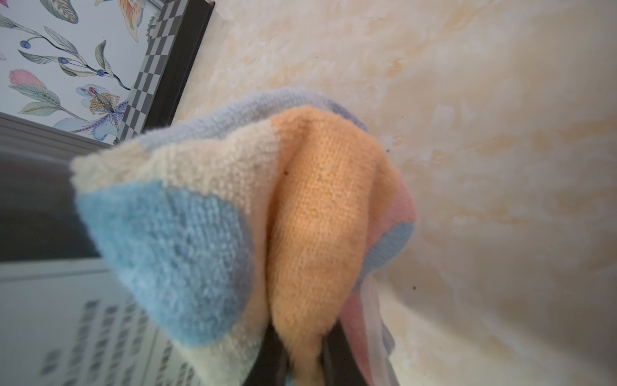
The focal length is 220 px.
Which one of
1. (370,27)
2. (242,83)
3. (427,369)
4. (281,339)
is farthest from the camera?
(242,83)

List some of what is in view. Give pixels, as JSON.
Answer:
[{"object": "cloth", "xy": [233, 217]}]

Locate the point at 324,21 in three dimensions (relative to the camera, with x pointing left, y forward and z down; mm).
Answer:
(-23, 218, -154)

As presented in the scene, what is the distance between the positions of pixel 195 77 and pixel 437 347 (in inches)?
17.36

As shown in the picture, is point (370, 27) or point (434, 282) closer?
point (434, 282)

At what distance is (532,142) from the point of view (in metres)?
0.11

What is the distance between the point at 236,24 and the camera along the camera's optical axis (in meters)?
0.32

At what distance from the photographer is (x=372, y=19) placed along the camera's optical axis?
0.609 feet

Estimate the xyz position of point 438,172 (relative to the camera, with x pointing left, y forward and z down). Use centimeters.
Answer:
(-8.7, 13.6, -0.7)

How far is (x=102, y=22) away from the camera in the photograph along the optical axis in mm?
455

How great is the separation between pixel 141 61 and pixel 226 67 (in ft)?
1.17

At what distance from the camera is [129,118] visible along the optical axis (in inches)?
16.67

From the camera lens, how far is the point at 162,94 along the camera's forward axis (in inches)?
14.67

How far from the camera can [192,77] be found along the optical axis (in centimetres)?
37.6

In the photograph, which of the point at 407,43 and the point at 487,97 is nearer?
the point at 487,97

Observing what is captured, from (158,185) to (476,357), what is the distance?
162mm

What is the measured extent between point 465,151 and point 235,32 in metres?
0.33

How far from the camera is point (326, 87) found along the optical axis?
0.659 feet
